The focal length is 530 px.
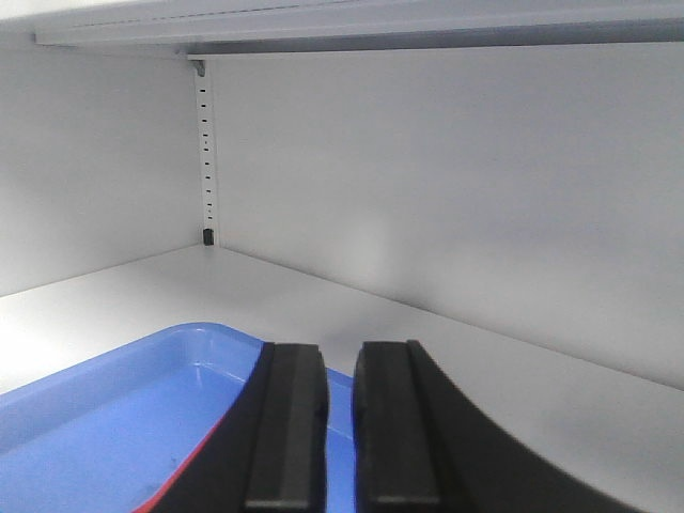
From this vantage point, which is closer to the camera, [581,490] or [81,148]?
[581,490]

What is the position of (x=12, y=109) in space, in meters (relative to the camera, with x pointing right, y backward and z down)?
(-0.342, -0.554, -0.136)

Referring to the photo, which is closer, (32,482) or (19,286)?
(32,482)

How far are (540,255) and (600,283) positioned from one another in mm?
54

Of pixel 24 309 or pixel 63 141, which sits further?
pixel 63 141

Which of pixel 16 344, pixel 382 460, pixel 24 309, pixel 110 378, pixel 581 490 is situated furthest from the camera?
pixel 24 309

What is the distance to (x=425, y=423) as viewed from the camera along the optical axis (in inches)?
3.61

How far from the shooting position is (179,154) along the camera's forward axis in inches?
28.58

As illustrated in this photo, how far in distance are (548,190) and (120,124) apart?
0.499 meters

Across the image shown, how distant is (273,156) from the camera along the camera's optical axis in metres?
0.671

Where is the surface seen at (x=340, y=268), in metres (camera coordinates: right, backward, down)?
(-0.001, -0.639, 0.035)

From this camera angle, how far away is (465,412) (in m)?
0.088

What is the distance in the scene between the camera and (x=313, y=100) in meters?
0.611

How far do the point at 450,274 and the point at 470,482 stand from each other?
0.491 meters

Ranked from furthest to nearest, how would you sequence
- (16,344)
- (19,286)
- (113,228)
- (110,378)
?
(113,228) → (19,286) → (16,344) → (110,378)

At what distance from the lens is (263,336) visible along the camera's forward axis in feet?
1.662

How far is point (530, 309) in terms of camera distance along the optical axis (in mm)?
499

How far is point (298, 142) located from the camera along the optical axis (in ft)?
2.098

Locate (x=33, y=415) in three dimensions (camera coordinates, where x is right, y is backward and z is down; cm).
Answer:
(-20.3, -35.2, 11.6)

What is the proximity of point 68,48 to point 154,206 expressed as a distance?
0.701ft

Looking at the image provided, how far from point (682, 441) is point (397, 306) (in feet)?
0.920

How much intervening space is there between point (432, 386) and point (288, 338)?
41.5 cm

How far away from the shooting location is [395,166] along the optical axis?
0.560 m
